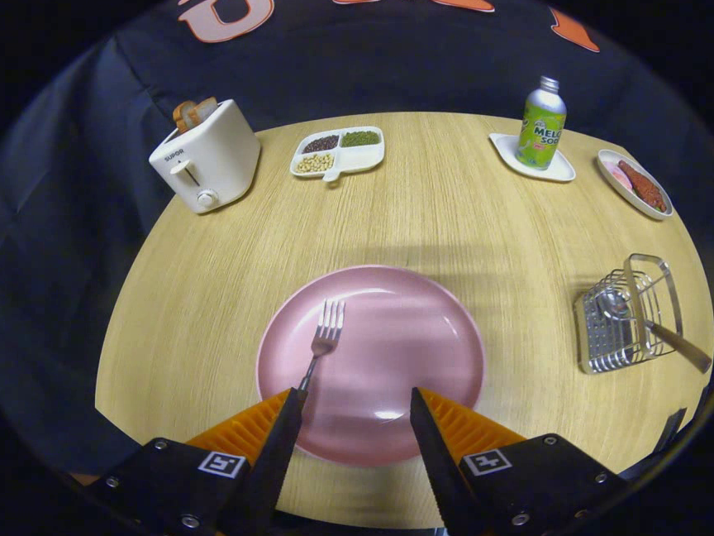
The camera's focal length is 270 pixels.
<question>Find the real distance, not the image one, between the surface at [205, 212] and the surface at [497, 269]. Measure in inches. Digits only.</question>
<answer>18.5</answer>
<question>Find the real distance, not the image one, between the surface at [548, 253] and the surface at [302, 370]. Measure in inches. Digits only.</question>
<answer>12.2</answer>
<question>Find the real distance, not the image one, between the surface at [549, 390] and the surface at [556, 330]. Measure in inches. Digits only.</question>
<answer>2.8</answer>
